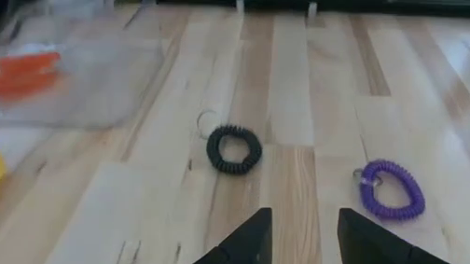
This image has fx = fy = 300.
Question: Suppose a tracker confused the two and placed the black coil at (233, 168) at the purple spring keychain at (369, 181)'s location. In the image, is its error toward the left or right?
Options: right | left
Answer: right

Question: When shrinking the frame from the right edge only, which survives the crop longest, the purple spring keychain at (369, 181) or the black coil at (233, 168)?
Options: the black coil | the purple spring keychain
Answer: the black coil

